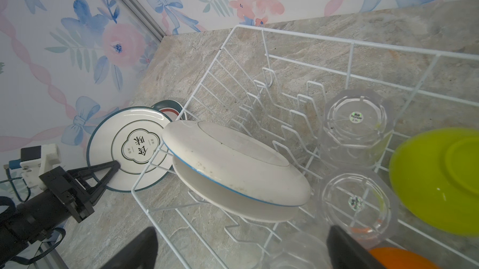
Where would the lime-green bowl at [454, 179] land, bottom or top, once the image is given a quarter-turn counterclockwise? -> top
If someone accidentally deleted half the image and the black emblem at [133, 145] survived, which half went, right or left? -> right
